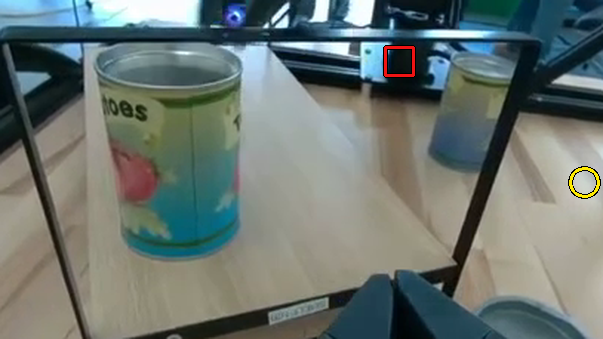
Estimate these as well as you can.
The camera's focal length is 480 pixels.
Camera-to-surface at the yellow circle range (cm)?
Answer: Judging by eye, the surface at the yellow circle is 46.0 cm from the camera.
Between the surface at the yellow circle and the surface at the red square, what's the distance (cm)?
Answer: Measured in 3D, the distance from the surface at the yellow circle to the surface at the red square is 26.5 cm.
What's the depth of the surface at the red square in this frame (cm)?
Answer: The surface at the red square appears at a camera distance of 60.9 cm.
